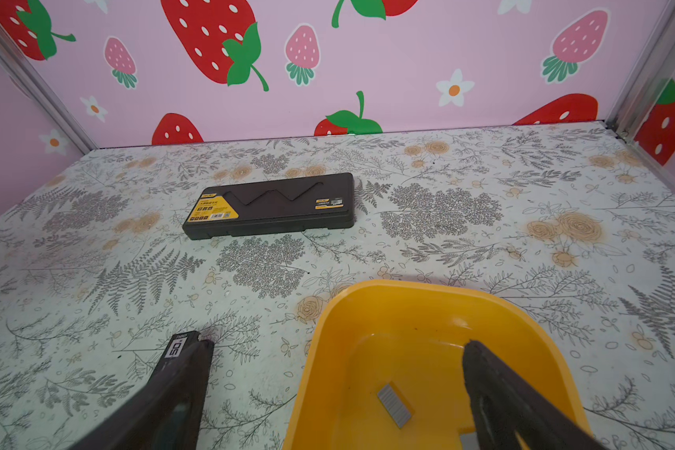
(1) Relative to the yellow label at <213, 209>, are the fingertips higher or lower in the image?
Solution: In the image, the fingertips appear lower than the yellow label at <213, 209>.
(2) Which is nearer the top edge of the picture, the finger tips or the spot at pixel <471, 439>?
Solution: The finger tips are nearer the top of the picture than the spot at pixel <471, 439>.
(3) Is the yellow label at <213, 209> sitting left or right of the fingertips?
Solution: Hmm, left.
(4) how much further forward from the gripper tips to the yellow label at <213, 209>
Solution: 0.290 m.
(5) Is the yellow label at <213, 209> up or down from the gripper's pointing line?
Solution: You'd move down.
